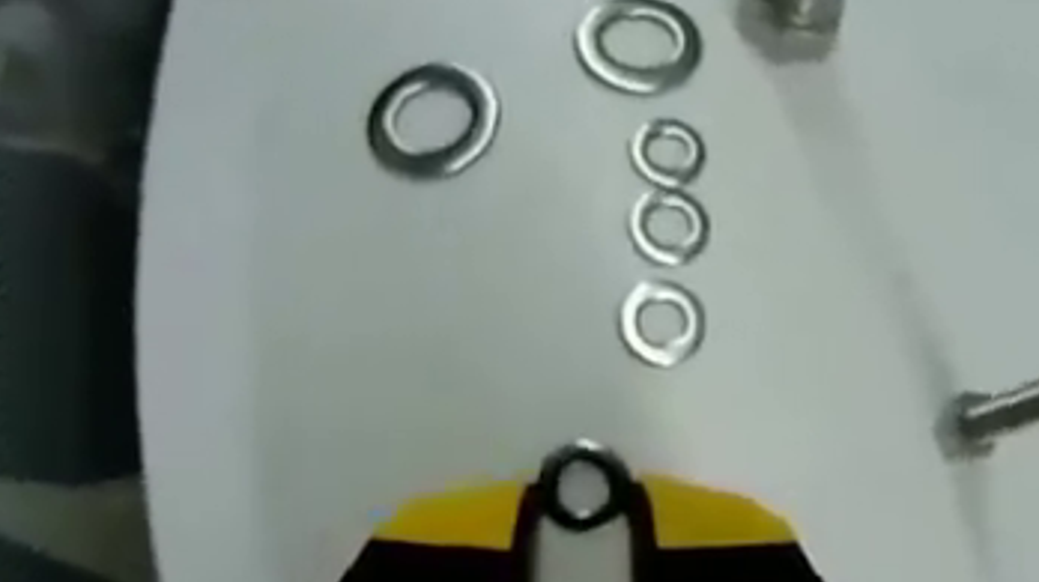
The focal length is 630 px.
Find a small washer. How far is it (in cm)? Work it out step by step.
Location: (664, 356)
Edges: (630, 291), (691, 352)
Size in the image = √((691 - 630)² + (352 - 291)²) = 86 px
Physical size ≈ 2.0 cm
Distance from the camera = focal length · physical size / size in the image = 630 · 2.0 / 86 = 14.7 cm
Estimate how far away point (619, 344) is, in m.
0.14
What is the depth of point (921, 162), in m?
0.16
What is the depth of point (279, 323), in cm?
14.3
